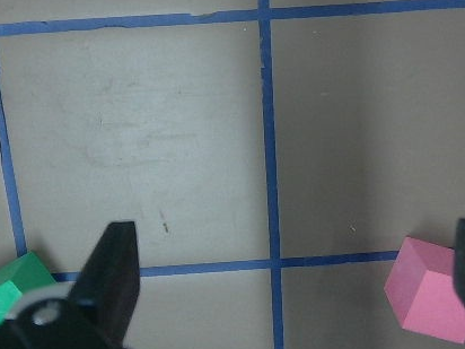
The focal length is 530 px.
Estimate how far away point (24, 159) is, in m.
0.481
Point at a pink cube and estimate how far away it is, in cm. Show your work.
Location: (427, 306)
Opposite edges: (421, 332), (444, 247)
Apparent span = √((444 − 421)² + (332 − 247)²) = 88 px
Physical span ≈ 8.0 cm
Depth = focal length × physical span ÷ apparent span = 530 × 8.0 ÷ 88 = 48.2 cm
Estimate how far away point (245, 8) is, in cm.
45.6
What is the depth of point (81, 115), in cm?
47.3
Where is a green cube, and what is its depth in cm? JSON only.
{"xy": [24, 275], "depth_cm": 47.5}
